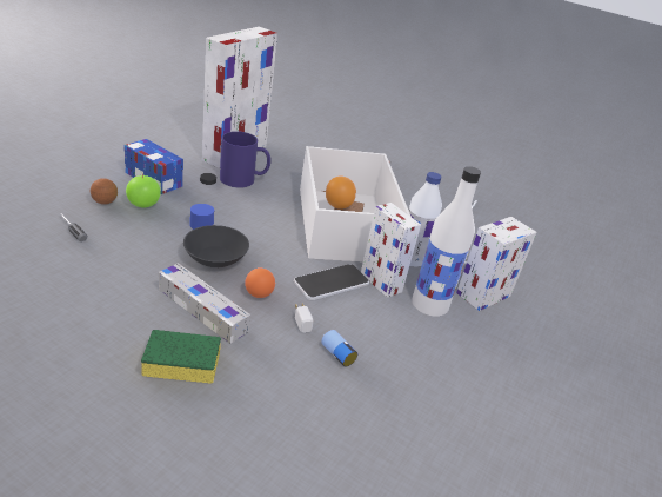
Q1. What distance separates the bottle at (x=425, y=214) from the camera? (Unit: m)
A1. 1.22 m

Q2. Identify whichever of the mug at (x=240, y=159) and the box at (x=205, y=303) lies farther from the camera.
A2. the mug

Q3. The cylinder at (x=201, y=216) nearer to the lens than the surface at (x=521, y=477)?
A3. no

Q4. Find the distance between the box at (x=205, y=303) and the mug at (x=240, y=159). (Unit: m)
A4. 0.50 m

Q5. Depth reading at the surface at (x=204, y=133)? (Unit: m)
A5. 1.51 m

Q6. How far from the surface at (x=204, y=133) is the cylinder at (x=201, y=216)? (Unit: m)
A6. 0.34 m

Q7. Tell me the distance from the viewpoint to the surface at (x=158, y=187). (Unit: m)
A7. 1.31 m

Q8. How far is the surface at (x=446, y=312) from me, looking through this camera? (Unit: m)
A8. 1.17 m

